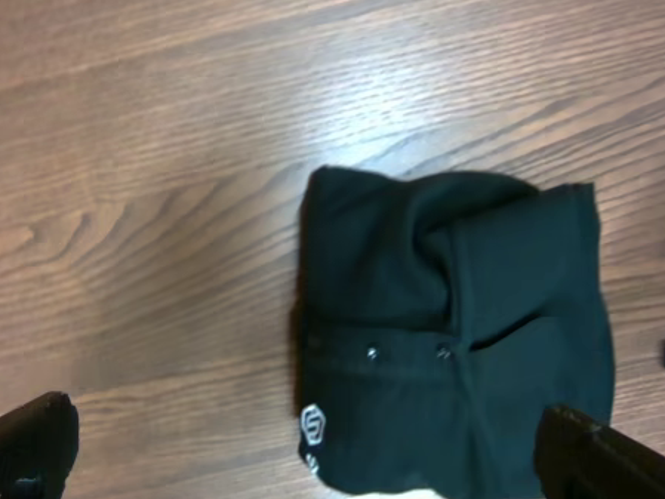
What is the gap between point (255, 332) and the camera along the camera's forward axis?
13.08 inches

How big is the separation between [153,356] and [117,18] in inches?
8.87

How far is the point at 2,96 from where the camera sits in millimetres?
302

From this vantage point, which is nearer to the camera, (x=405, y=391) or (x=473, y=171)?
(x=405, y=391)

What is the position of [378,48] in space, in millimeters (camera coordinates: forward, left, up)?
(316, -30, 132)

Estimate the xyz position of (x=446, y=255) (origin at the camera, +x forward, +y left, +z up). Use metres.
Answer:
(0.262, -0.061, -0.003)

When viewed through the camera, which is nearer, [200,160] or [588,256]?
[588,256]

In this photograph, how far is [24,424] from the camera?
0.077 meters

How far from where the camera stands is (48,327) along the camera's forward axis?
12.64 inches

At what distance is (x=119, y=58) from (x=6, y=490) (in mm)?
295

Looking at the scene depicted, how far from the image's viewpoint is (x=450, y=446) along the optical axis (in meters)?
0.287

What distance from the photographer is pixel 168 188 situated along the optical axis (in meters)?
0.317

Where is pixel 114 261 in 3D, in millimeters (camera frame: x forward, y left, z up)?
(320, 148, -8)

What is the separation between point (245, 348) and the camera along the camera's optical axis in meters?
0.333

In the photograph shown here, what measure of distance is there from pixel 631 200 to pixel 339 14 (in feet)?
0.775

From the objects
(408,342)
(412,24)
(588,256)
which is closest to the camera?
(408,342)

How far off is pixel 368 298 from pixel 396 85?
0.145 metres

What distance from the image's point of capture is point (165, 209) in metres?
0.318

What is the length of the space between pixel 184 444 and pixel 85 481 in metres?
0.078

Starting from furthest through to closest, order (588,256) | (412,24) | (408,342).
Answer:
(412,24) > (588,256) > (408,342)

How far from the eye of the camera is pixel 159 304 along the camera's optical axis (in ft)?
1.067

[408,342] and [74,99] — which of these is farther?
[74,99]

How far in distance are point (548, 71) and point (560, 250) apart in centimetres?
12.9
